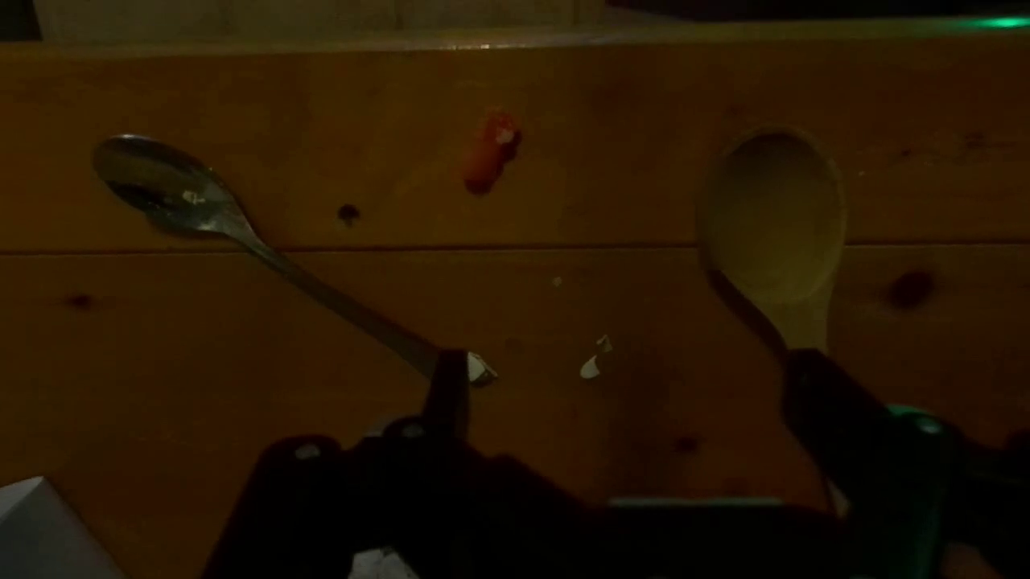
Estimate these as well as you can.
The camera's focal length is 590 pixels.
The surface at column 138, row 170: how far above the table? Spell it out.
Two centimetres

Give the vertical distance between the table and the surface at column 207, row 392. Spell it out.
Zero centimetres

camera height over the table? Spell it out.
Twenty-four centimetres

